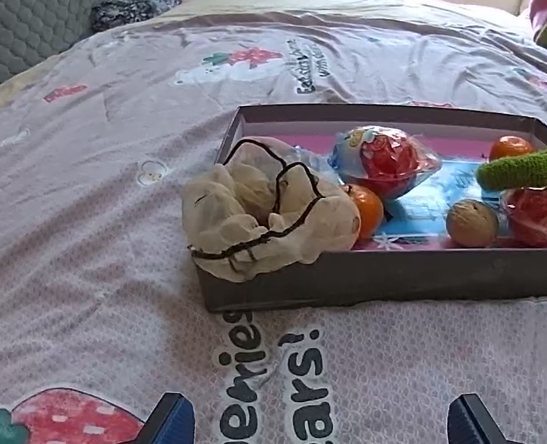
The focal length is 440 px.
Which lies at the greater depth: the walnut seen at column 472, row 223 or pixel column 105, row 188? Pixel column 105, row 188.
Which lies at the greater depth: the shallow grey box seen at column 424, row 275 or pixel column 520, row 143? Pixel column 520, row 143.
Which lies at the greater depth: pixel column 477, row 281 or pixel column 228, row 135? Pixel column 228, row 135.
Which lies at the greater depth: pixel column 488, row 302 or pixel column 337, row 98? Pixel column 337, row 98.
